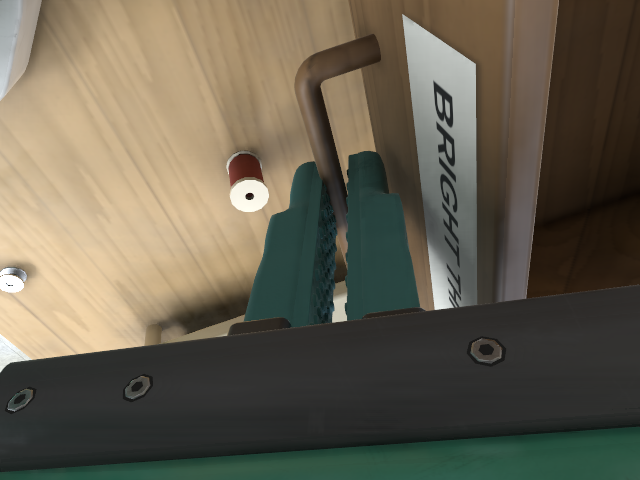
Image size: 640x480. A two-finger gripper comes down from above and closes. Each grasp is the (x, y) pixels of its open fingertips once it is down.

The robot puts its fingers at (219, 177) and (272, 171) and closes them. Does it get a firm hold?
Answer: Yes

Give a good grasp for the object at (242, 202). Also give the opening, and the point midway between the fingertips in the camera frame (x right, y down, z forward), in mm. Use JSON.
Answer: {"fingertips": [[214, 180], [276, 170]], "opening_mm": 50, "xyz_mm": [-61, -53, 364]}

